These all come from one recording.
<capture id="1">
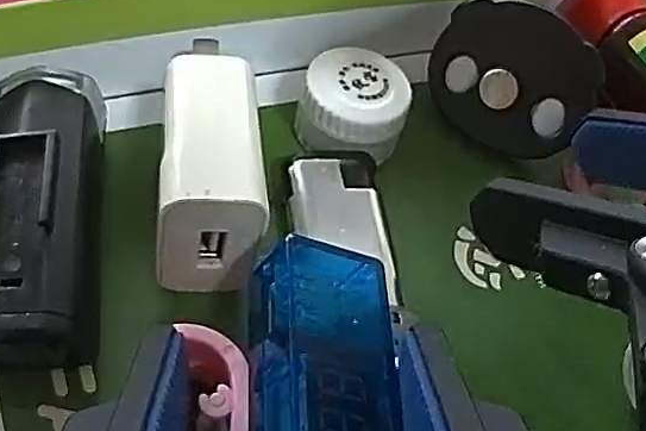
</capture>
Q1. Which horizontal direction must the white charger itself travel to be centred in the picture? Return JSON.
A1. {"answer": "right"}

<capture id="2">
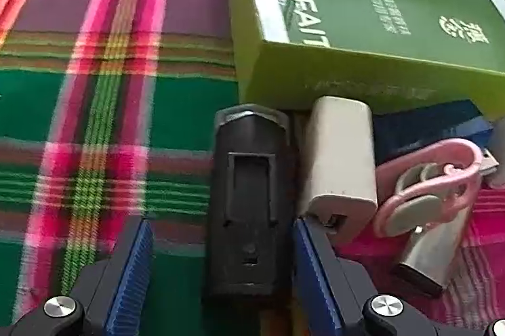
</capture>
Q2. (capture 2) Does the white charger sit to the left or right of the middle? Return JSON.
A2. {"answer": "right"}

